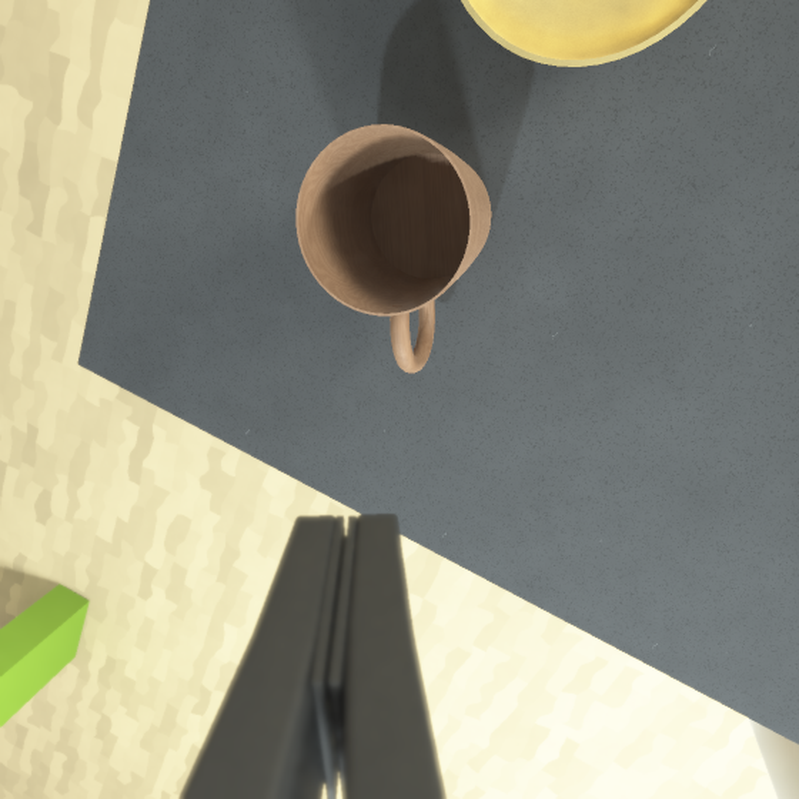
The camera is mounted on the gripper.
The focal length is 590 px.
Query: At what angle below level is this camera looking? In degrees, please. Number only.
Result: 66
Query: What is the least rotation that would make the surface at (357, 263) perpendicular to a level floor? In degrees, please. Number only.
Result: 2
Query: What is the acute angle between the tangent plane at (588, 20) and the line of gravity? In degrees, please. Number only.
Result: 59
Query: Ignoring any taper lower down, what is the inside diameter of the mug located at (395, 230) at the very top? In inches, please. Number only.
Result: 3
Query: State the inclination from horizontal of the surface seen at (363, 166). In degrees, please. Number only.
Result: 88
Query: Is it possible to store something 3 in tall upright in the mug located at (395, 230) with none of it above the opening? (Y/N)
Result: Y
